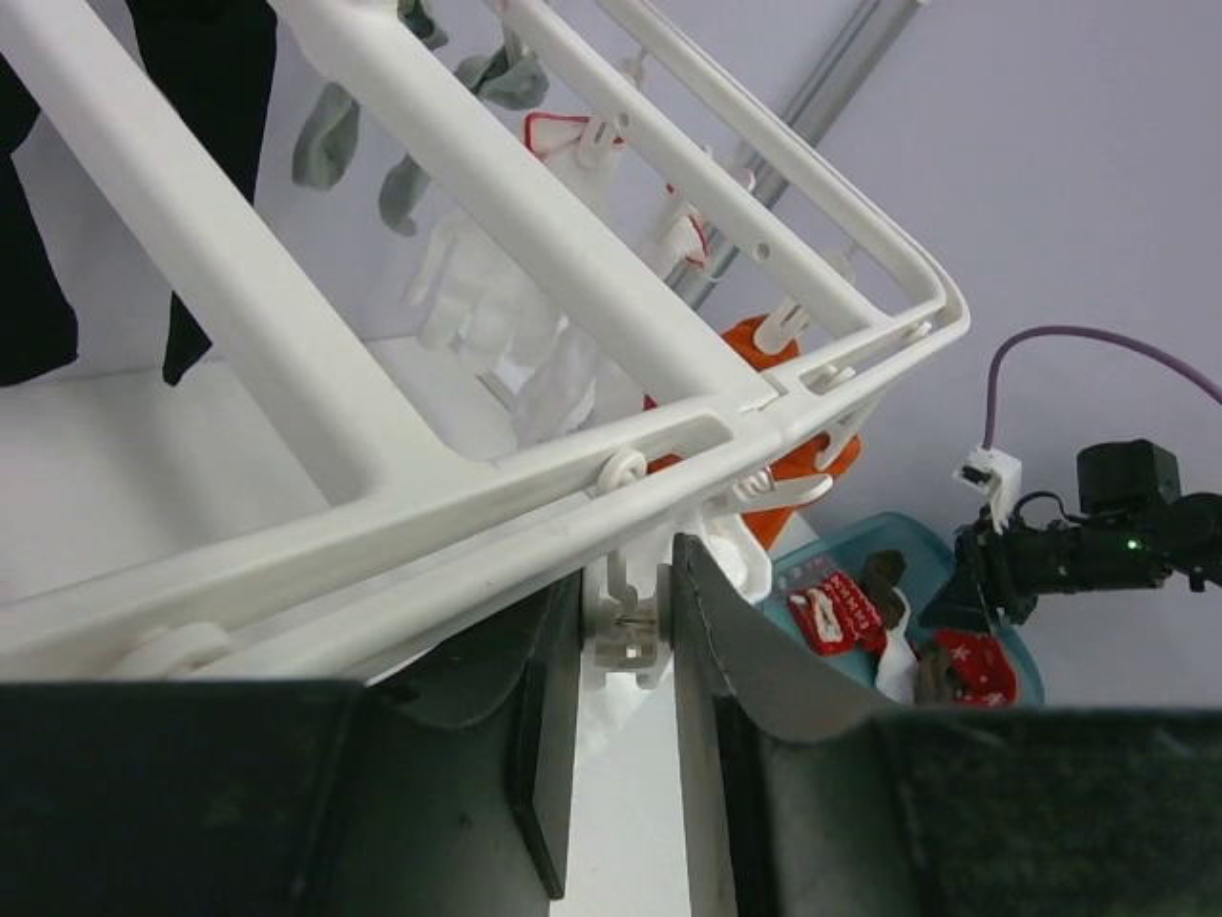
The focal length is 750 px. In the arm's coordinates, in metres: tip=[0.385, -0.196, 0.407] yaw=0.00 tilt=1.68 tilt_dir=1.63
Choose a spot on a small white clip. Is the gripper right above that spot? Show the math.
Small white clip: at (631, 640)
Spot straight below the gripper: (625, 555)
Gap right in the picture ≈ -0.003 m
Gap up in the picture ≈ -0.025 m
Picture right, in the arm's axes = (cos(yaw), sin(yaw)) = (cos(0.00), sin(0.00)) = (1.000, 0.000)
Picture up, in the arm's axes = (-sin(yaw), cos(yaw)) = (0.000, 1.000)
Move = gap right × picture right + gap up × picture up = -0.003 × (1.000, 0.000) + (-0.025) × (0.000, 1.000) = (-0.003, -0.025) m
New position = tip + move = (0.385, -0.196) + (-0.003, -0.025) = (0.382, -0.221) m
Length of the move = √((-0.003)² + (-0.025)²) = 0.025 m
Lined up (within 0.02 m)? 0.025 ≥ 0.02, so no
